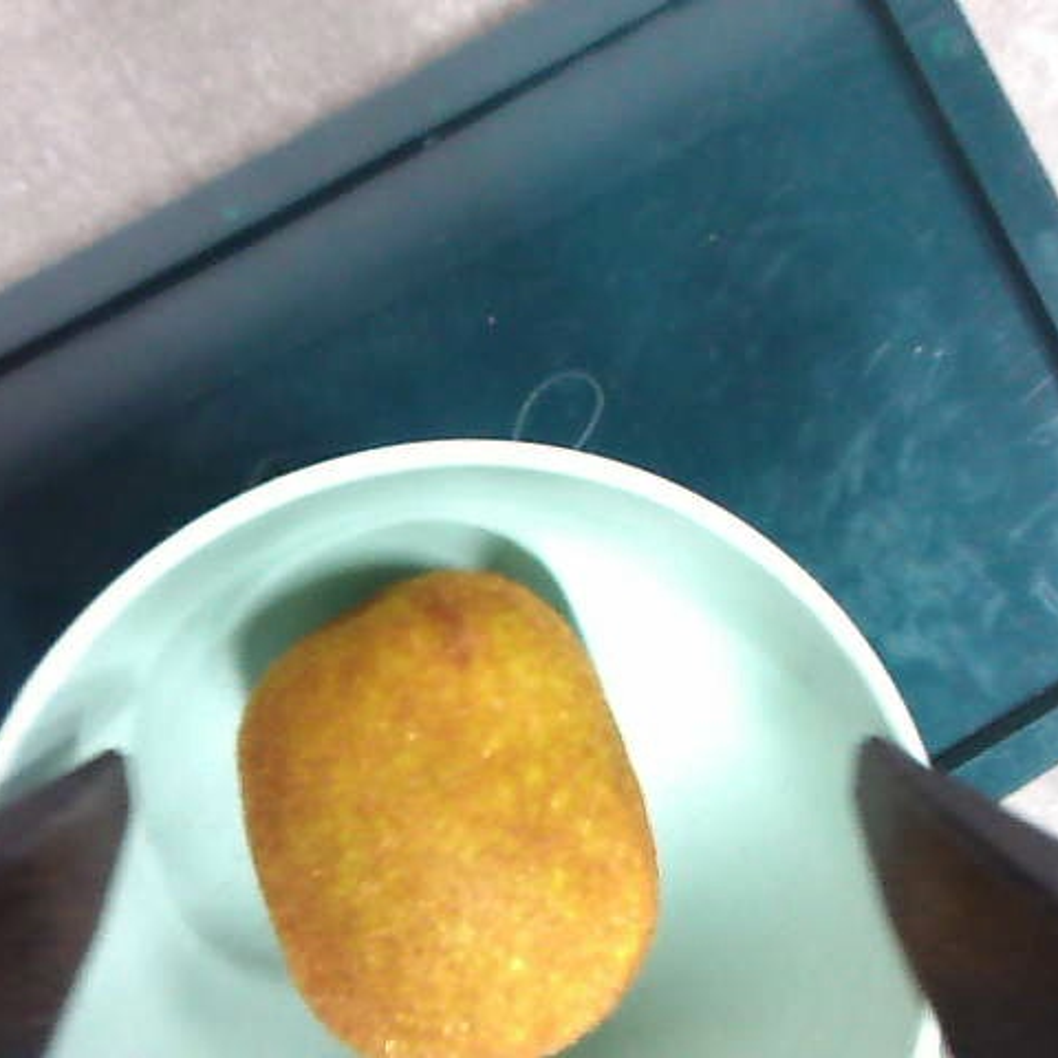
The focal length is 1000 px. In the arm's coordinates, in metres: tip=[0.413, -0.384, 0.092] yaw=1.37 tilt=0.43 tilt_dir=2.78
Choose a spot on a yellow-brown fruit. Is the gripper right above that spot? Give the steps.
Yellow-brown fruit: pixel (448, 810)
Going straight down, the gripper lands at: (498, 755)
Error right in the picture: about -0.007 m
Error up in the picture: about -0.006 m
Picture right, in the arm's axes = (cos(yaw), sin(yaw)) = (cos(1.37), sin(1.37)) = (0.199, 0.980)
Picture up, in the arm's axes = (-sin(yaw), cos(yaw)) = (-0.980, 0.199)
Move = error right * picture right + error up * picture up = -0.007 * (0.199, 0.980) + (-0.006) * (-0.980, 0.199) = (0.004, -0.008) m
New position = tip + move = (0.413, -0.384) + (0.004, -0.008) = (0.417, -0.392) m
Distance to move = sqrt(0.004^2 + (-0.008)^2) = 0.009 m
Lined up (within 0.02 m)? 0.009 < 0.02, so yes
